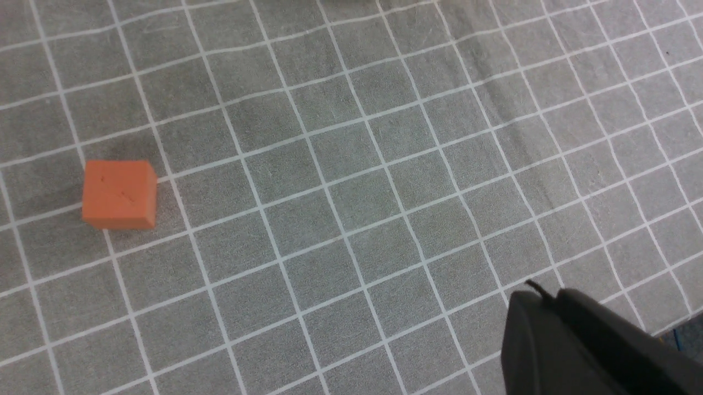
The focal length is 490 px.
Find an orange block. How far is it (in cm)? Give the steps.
Pixel: (119, 194)
Opposite edges: (119, 229), (120, 160)
Size in the image = sqrt((120 - 119)^2 + (229 - 160)^2) = 69 px
Physical size ≈ 4.3 cm
Distance from the camera = focal length * physical size / size in the image = 490 * 4.3 / 69 = 30.5 cm
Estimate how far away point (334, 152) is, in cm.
37.0
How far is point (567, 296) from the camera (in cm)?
11.1
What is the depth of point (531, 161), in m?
0.409
